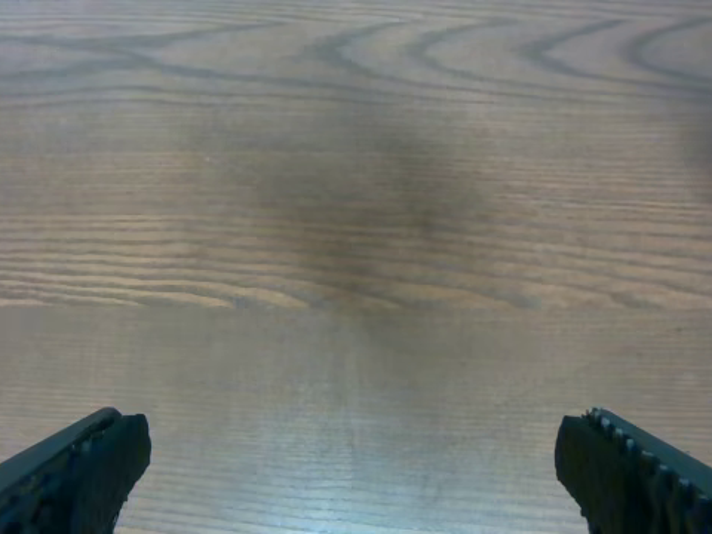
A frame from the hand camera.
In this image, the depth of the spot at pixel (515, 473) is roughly 0.344 m.
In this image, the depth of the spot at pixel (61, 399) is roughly 0.371 m.
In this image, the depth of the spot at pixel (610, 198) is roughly 0.407 m.
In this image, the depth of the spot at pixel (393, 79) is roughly 0.451 m.
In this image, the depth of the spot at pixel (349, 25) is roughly 0.473 m.
